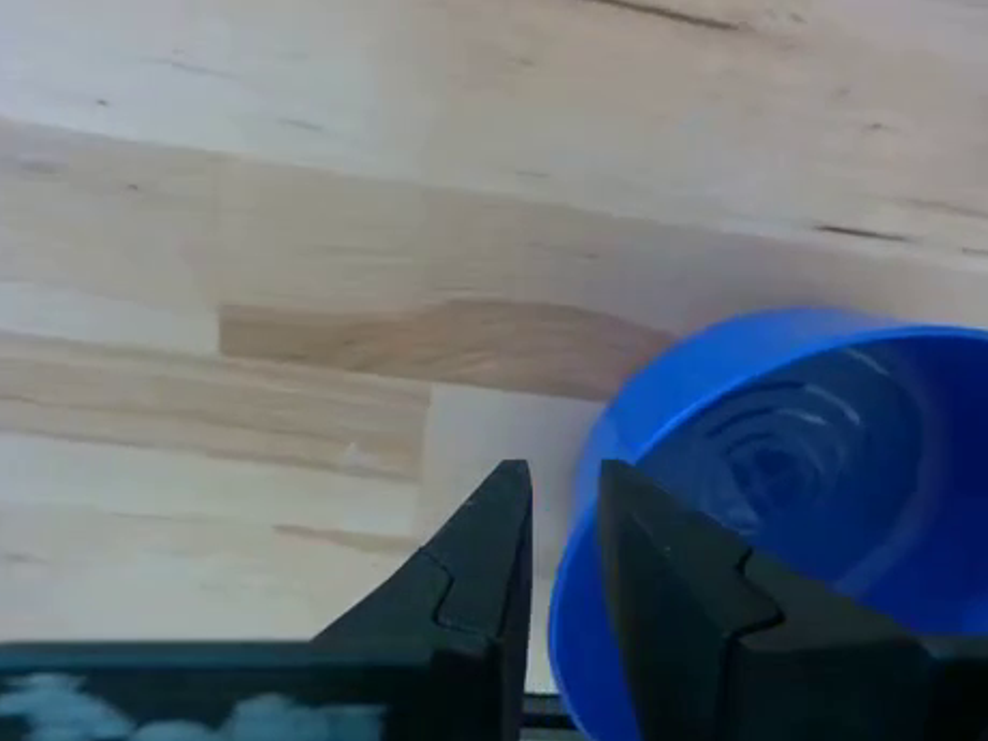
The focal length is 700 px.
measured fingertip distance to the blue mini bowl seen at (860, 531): 115 mm
